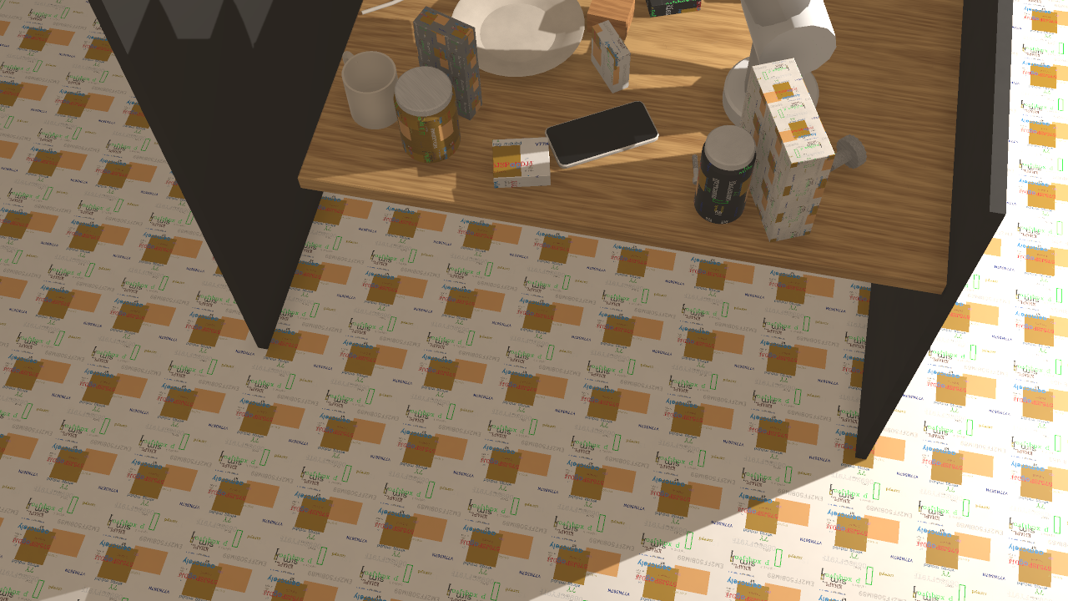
Not the pixel distance, the real one: how far is the jar at [724, 174] from the box at [521, 162]?
=> 0.31 m
Not the pixel distance, the real one: how far is point [810, 69] from point [219, 236]?
=> 0.99 m
Not the pixel distance, the real one: how far is point [526, 49] from the phone at [601, 134]?
=> 0.20 m
Not the pixel distance, the real one: how far is point [503, 228] from point [566, 236]?
=> 0.13 m
Not the pixel distance, the real one: how far is point [808, 138] from point [128, 523]?
=> 1.39 m
If I'm looking through this camera, how far away is the jar at [724, 174]?
=> 1.65 m
Quick one: depth of the phone at [601, 134]?
=> 1.83 m
